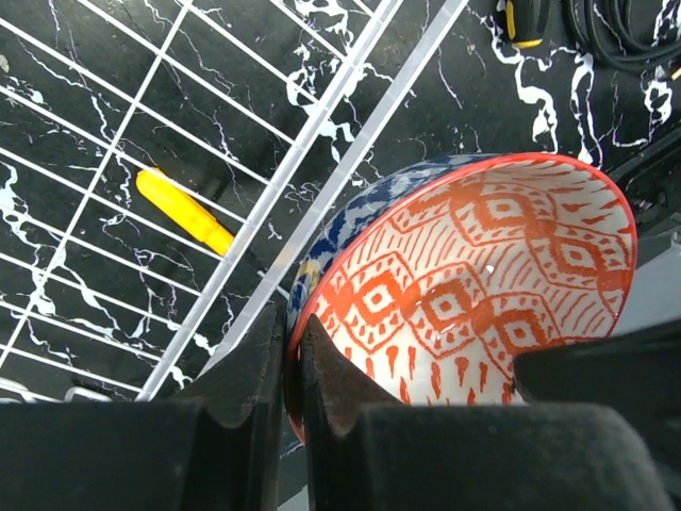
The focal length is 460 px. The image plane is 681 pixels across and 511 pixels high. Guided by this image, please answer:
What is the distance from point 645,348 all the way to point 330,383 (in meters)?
0.092

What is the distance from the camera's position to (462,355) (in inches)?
7.47

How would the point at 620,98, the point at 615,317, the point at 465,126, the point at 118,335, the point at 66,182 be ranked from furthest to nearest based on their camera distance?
the point at 620,98 > the point at 465,126 > the point at 118,335 > the point at 66,182 > the point at 615,317

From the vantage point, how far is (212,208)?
0.982 ft

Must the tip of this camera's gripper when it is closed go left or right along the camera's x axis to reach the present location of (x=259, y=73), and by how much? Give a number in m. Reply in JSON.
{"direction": "left", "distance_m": 0.034}

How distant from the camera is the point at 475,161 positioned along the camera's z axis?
0.116m

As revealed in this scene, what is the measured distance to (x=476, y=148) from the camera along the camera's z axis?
14.05 inches

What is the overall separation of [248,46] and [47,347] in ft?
0.787

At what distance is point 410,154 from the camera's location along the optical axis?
33.8 cm

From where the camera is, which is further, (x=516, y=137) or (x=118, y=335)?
(x=516, y=137)

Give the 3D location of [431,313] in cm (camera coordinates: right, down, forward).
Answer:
(3.6, 2.3, 19.0)

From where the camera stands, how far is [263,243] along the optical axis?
0.324 metres

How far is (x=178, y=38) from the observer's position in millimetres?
251

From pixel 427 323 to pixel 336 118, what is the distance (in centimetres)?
16.9

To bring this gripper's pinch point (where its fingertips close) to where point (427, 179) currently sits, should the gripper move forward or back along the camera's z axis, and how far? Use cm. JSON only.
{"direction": "back", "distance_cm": 3.4}

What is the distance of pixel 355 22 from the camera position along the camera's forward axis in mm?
284

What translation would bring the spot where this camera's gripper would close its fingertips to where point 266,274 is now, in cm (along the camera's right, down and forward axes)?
(-3.9, -0.5, 18.8)

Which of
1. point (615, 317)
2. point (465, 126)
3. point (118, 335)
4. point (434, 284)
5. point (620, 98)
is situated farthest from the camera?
point (620, 98)

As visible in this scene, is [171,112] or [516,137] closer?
[171,112]

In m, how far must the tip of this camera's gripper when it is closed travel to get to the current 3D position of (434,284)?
0.066

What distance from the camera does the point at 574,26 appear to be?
0.337m

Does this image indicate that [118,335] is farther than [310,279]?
Yes

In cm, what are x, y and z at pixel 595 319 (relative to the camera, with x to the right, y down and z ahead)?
(8.8, 2.2, 16.6)

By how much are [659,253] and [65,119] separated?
1.789 ft

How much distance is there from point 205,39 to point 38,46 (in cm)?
8.7

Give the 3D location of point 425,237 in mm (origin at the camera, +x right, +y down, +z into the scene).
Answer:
(31, -6, 174)
